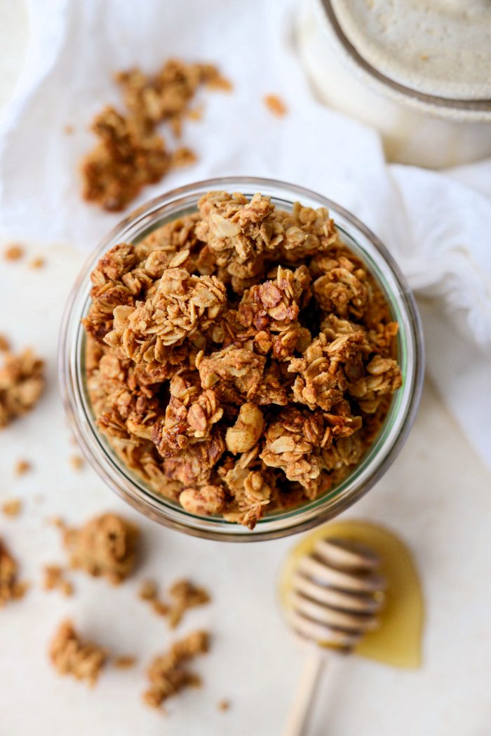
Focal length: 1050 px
What size is the small crumb on surface located at (175, 669) along its longest edge?
Answer: It measures roughly 3 cm.
Planning a pinch grasp on the glass jar located at (277, 519): how wide is it?
Answer: 11 cm, roughly.
Let me know the depth of the jar of granola located at (242, 360).
Answer: I'd say 28 cm.
How wide must the gripper open to fit around the small crumb on surface located at (175, 669)?
Answer: Just about 2 cm.
